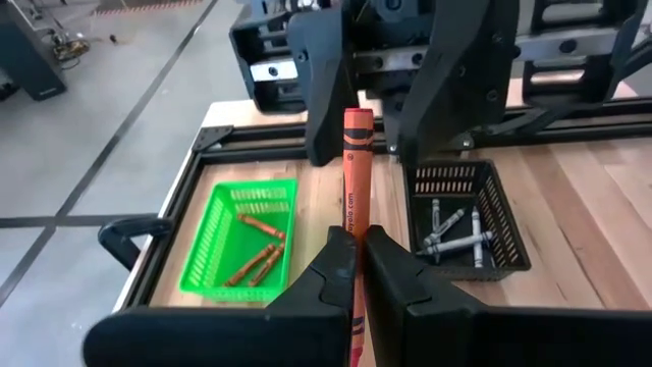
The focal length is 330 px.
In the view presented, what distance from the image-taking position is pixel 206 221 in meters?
0.40

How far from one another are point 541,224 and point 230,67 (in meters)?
2.68

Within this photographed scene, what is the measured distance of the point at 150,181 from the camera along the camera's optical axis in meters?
1.85

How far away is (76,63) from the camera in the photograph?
10.071ft

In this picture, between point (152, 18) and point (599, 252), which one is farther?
point (152, 18)

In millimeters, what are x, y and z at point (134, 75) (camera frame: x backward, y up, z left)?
(-2756, 929, 1626)

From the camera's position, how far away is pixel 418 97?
0.11 m

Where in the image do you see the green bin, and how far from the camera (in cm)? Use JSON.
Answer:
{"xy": [246, 245], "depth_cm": 43.2}

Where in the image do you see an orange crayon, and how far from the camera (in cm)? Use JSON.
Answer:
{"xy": [354, 173], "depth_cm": 9.6}

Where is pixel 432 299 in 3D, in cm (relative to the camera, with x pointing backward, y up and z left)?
(-6.1, -2.1, -1.9)

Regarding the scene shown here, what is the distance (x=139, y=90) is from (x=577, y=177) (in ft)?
9.56

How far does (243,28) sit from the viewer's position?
177mm

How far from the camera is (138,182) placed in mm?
1855

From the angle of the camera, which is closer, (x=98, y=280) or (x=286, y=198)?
(x=286, y=198)

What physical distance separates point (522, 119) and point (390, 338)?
50.4cm

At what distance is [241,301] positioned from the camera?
378mm

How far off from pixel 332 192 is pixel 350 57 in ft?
1.09

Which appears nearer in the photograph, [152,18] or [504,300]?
[504,300]

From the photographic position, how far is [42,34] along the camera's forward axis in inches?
125.43

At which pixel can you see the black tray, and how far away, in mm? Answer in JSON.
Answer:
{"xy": [464, 229], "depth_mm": 407}
